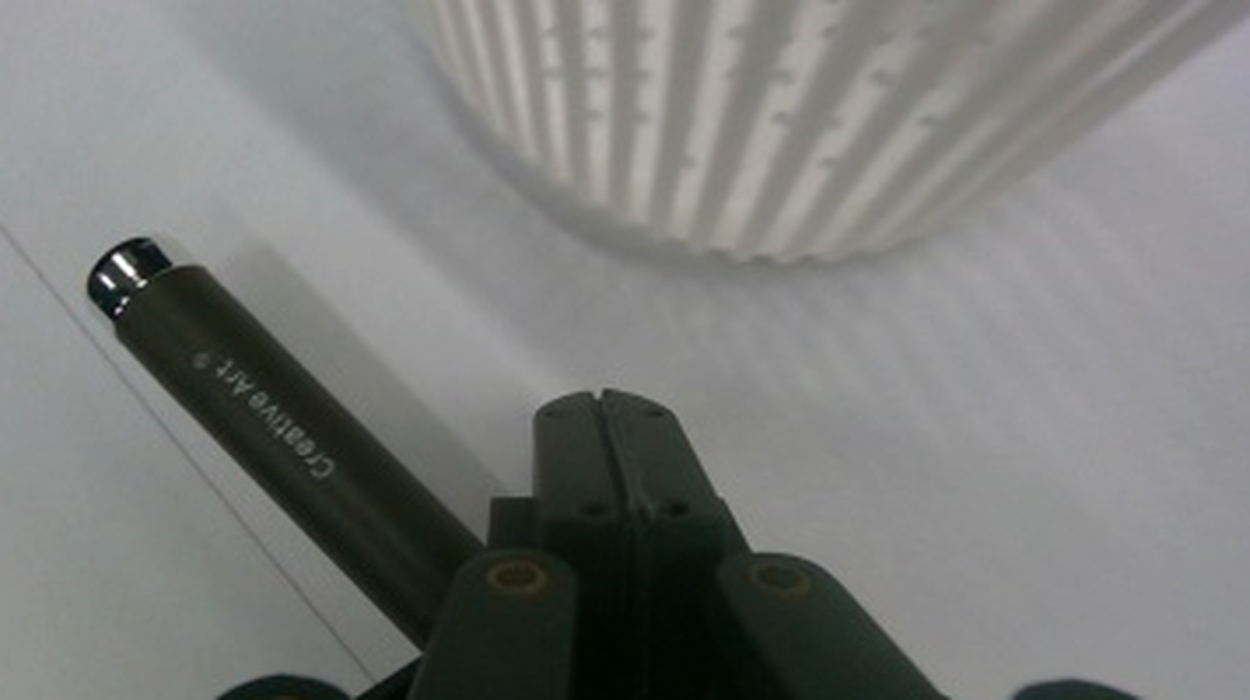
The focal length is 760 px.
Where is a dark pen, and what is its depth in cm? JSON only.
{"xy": [260, 397], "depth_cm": 11.8}
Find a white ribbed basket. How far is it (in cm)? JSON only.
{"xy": [768, 120], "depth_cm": 8.0}
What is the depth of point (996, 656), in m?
0.12
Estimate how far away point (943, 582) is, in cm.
12.1
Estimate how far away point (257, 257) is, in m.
0.14
